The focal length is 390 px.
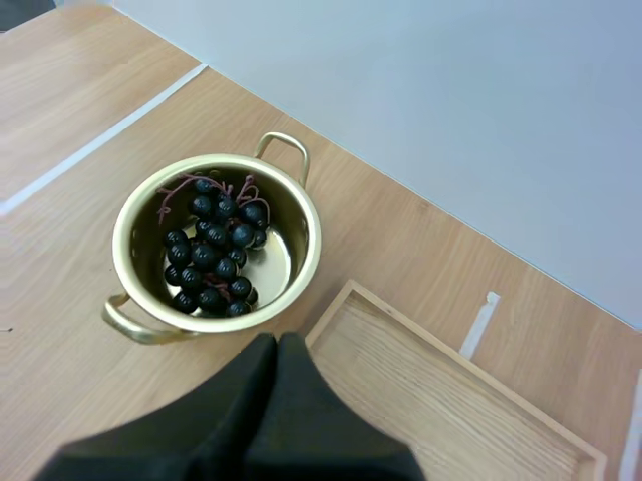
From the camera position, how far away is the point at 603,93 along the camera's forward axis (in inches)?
10.43

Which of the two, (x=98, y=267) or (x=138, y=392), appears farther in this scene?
(x=98, y=267)

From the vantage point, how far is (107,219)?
389mm

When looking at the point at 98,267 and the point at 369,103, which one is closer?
the point at 98,267

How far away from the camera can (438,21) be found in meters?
0.29

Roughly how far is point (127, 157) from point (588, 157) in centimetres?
44.2

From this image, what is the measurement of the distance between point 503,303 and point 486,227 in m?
0.08

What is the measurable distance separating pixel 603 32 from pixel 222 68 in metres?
0.41

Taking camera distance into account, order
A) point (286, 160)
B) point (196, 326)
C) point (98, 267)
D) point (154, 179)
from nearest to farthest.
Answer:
point (196, 326) → point (154, 179) → point (98, 267) → point (286, 160)

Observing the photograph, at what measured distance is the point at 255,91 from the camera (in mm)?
492

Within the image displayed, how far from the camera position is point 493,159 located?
1.171 ft

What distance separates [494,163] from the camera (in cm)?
36.1

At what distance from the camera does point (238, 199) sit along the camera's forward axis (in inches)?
14.07

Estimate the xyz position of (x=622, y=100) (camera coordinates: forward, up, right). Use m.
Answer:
(0.262, 0.098, 0.203)

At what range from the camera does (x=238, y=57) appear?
0.46m

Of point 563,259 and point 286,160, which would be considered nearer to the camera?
point 563,259

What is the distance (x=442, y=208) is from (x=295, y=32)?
24.5 centimetres

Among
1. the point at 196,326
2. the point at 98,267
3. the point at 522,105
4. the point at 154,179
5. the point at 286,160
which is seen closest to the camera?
the point at 196,326

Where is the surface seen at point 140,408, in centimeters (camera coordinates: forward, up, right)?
(31.5, -13.4, -14.9)

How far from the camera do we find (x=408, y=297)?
1.282 ft

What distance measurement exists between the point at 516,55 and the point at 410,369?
267 millimetres

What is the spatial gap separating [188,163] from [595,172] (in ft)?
1.12

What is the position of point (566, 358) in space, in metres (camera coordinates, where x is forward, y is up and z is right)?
(0.381, -0.113, 0.240)
